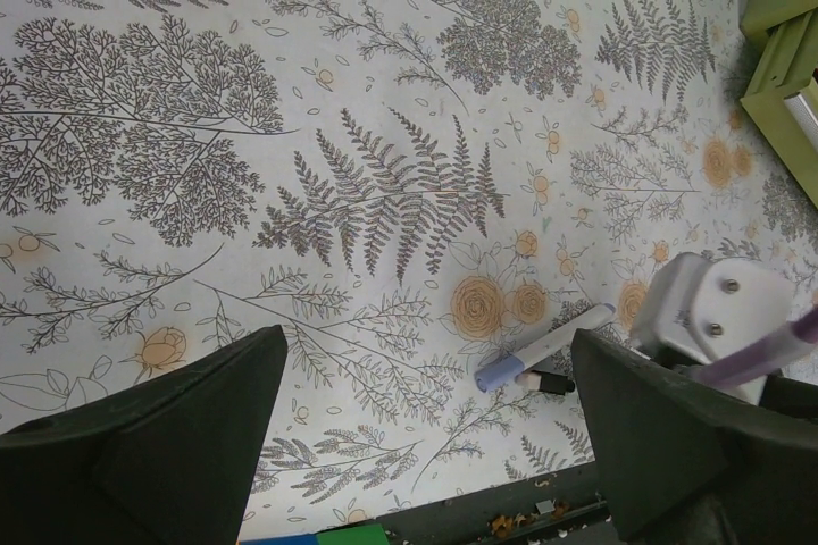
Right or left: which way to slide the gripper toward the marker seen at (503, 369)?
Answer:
right
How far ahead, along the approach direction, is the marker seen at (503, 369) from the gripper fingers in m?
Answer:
approx. 0.070 m
